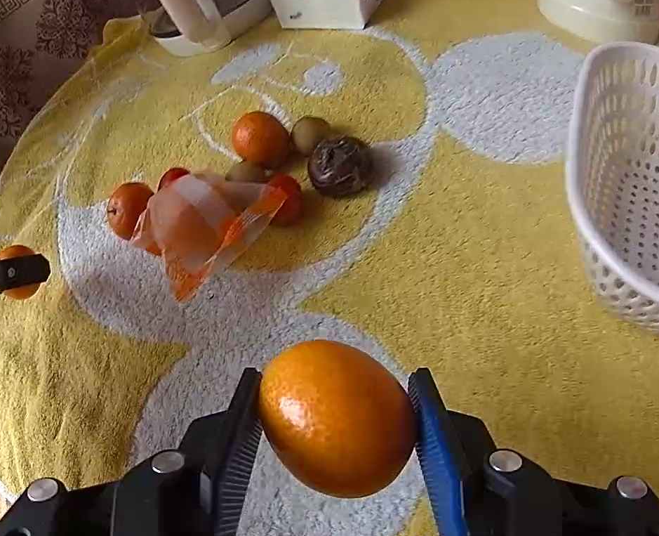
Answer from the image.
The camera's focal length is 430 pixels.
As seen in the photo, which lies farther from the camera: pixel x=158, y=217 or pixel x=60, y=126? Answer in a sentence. It would be pixel x=60, y=126.
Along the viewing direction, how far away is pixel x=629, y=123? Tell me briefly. Roughly 19.8 cm.
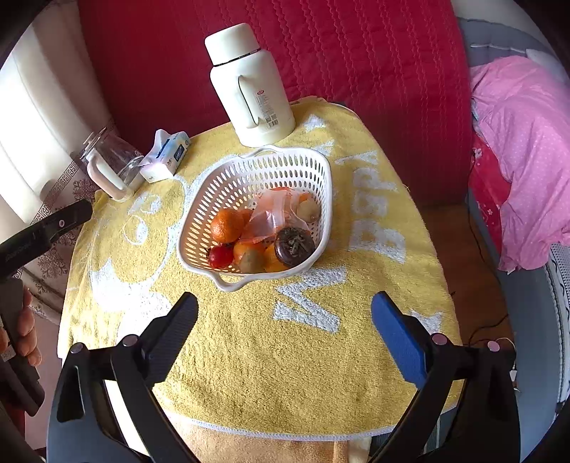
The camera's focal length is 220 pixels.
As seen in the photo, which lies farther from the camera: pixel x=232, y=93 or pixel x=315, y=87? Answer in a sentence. It would be pixel x=315, y=87.
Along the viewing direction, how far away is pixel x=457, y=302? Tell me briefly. Roughly 69.6 cm.
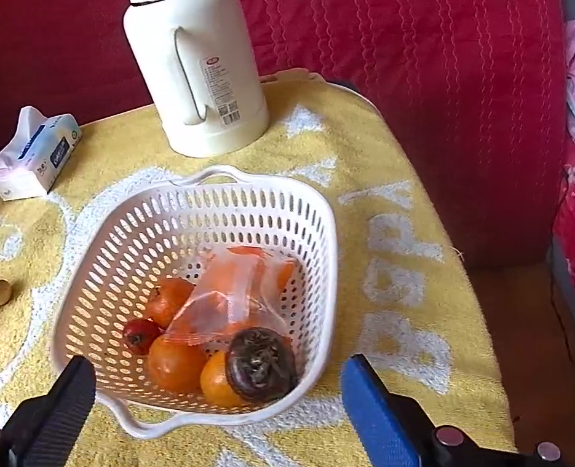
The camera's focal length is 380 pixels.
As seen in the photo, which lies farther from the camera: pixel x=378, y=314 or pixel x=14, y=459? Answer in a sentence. It would be pixel x=378, y=314.
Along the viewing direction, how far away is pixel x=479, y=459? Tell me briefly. Roughly 6.8 cm.
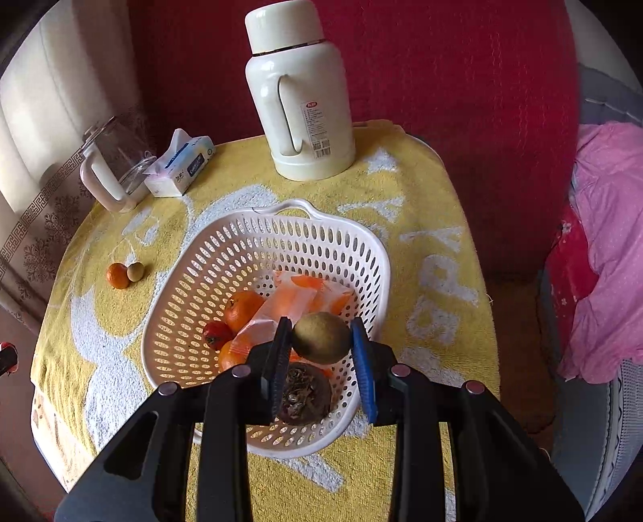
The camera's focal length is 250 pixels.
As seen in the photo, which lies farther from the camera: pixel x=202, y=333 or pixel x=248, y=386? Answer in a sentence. It would be pixel x=202, y=333.
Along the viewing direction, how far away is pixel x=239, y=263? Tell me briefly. Roughly 23.1 cm.
